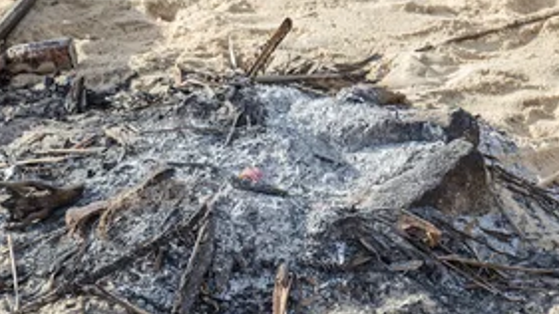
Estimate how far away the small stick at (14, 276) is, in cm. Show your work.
Edges: (8, 232), (18, 309)
Real size ≈ 18.9 cm
Size in pixels = √((18 − 8)² + (309 − 232)²) = 78 px
Focal length ≈ 1440 px
Depth = focal length × real size ÷ size in pixels = 1440 × 18.9 ÷ 78 = 348.9 cm
